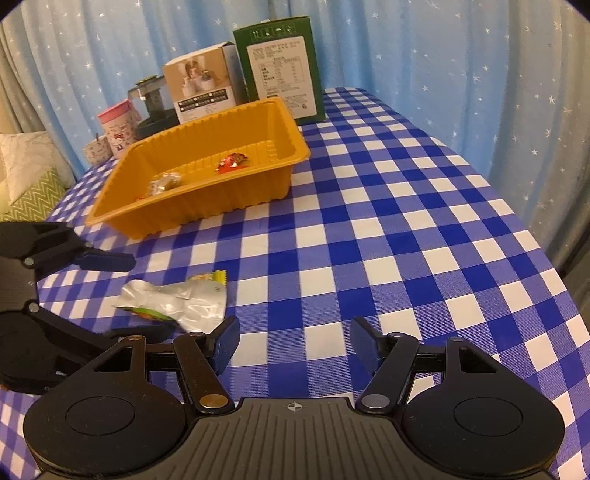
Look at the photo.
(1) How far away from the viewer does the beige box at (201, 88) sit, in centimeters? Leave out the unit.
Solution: 45.7
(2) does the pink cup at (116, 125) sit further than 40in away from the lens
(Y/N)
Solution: N
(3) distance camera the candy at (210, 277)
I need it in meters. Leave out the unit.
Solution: 0.239
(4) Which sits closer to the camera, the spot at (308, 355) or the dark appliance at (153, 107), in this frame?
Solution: spot at (308, 355)
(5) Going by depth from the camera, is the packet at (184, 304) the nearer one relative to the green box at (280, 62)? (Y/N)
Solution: Y
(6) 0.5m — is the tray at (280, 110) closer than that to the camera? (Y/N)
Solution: Y
